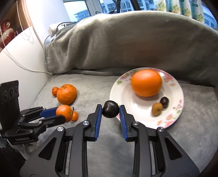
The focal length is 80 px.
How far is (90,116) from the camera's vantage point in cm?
9.2

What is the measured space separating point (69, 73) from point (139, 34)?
0.371 m

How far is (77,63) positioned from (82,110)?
7.92 inches

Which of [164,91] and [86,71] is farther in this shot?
[86,71]

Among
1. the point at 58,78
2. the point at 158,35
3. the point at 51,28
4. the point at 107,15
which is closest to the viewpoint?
the point at 158,35

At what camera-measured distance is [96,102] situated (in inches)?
9.28

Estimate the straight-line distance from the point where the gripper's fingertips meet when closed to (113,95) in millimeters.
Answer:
75

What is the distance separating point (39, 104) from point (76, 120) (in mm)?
275

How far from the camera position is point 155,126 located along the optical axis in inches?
4.96

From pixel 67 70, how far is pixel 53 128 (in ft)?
0.900

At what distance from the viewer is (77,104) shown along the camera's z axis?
0.249 meters

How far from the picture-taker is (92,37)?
21.6cm

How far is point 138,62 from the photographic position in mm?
223

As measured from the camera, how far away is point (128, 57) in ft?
0.724

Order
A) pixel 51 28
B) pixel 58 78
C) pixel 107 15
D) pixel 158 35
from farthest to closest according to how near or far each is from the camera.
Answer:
pixel 58 78
pixel 51 28
pixel 107 15
pixel 158 35

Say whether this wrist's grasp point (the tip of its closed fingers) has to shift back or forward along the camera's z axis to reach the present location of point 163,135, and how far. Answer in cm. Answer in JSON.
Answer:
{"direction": "back", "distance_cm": 7.3}

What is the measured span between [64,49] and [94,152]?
14.06 inches

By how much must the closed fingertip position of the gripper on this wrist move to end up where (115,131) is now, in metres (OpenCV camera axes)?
(0.012, 0.064, 0.038)

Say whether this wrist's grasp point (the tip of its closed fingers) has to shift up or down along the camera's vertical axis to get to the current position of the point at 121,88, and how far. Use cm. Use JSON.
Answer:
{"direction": "up", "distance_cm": 3.1}

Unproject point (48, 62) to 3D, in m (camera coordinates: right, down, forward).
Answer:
(-0.346, -0.132, 0.370)

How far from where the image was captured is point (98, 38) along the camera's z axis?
20.5cm

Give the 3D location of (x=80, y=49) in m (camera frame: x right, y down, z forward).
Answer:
(-0.101, -0.128, 0.257)

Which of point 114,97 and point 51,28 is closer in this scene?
point 114,97

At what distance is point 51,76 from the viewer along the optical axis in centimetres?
46.5

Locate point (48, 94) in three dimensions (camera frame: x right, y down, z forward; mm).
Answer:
(-303, 40, 337)

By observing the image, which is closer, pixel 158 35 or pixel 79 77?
pixel 158 35

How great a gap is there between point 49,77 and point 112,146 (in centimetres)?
54.5
